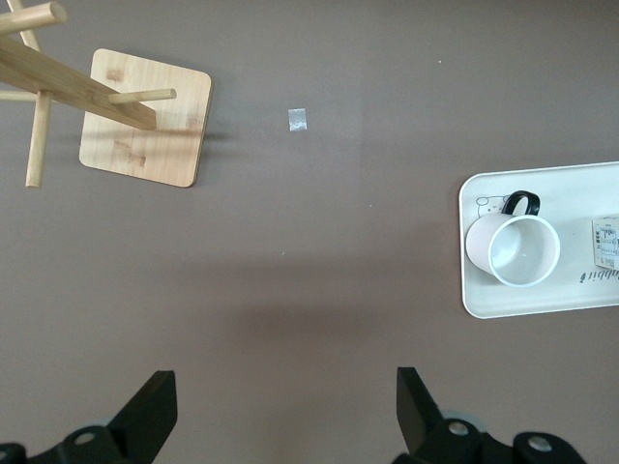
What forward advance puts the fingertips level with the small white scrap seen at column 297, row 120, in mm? 385 mm
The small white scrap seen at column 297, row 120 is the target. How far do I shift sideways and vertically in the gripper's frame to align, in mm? left 12 mm, then up 194 mm
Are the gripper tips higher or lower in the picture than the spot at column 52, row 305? lower
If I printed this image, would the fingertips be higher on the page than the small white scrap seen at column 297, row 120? no
